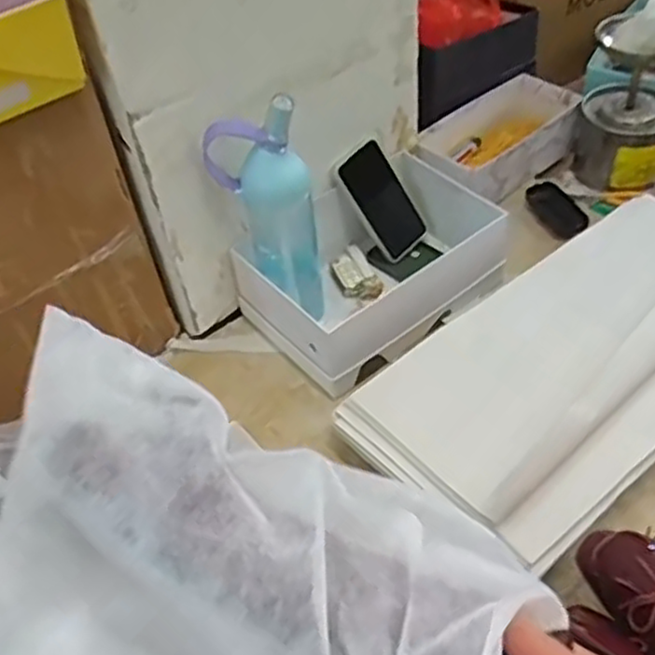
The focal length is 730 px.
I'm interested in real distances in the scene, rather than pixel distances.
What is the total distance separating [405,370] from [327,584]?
2.032ft

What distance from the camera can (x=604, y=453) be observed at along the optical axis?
2.525ft

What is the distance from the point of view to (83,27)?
66.0 cm

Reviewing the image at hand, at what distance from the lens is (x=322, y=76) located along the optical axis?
0.858 m

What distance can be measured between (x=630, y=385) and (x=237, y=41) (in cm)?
55.5

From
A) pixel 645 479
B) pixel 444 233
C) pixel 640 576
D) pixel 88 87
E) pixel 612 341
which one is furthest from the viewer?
pixel 444 233

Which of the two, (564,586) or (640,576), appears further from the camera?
(564,586)

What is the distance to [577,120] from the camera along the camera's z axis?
110.7cm

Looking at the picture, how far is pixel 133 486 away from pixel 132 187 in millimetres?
548

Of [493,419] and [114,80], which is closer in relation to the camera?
[114,80]

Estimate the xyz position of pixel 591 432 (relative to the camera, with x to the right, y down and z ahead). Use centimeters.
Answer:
(28.3, 11.3, 77.4)

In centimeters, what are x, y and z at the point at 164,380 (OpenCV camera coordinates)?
(-7.4, 2.4, 33.4)

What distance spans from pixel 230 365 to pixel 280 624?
68.5cm

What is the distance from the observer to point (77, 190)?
0.763 metres

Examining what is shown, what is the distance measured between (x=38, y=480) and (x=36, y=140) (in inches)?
18.67

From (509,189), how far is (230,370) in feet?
1.632

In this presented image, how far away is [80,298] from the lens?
0.839 meters

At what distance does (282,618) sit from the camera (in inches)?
10.97

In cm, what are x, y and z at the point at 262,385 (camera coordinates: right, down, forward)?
(-8.2, 7.4, 92.2)

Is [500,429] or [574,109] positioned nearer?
[500,429]

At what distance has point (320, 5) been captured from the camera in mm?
791

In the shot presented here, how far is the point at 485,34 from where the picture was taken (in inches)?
43.49

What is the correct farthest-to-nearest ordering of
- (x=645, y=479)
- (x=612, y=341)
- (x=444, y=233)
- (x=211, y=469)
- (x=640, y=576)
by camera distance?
(x=444, y=233) > (x=612, y=341) > (x=645, y=479) > (x=640, y=576) > (x=211, y=469)
